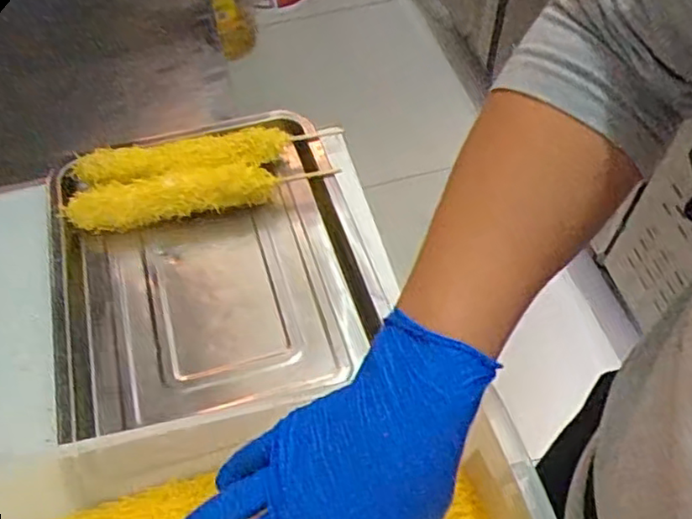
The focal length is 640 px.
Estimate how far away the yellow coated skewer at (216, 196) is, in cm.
57.9
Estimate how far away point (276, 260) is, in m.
0.515
